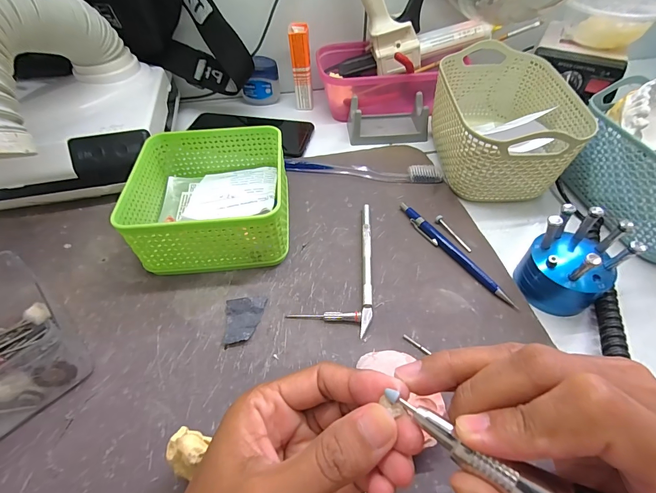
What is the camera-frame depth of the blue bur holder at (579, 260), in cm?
25.5
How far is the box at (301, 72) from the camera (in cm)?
45.4
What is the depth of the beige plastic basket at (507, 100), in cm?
36.0
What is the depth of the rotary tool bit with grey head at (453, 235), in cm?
31.6
